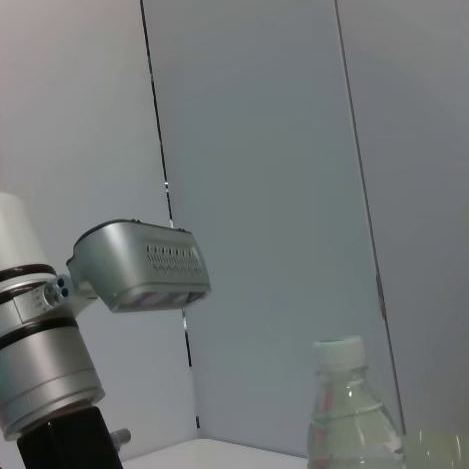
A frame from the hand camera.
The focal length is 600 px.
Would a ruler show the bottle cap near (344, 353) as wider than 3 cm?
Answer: no
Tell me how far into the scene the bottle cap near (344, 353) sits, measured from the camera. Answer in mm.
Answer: about 366 mm
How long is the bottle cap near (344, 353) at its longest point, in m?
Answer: about 0.029 m
